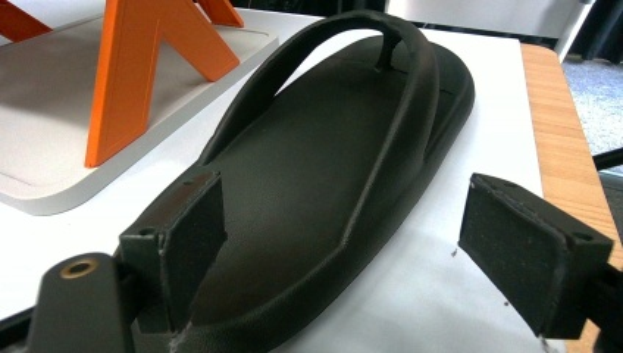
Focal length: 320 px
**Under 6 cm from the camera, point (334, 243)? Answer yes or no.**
no

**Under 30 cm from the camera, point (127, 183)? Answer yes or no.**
yes

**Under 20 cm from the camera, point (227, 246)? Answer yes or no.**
yes

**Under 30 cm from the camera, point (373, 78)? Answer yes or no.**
yes

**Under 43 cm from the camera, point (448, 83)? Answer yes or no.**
yes

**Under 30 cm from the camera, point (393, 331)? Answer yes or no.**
yes

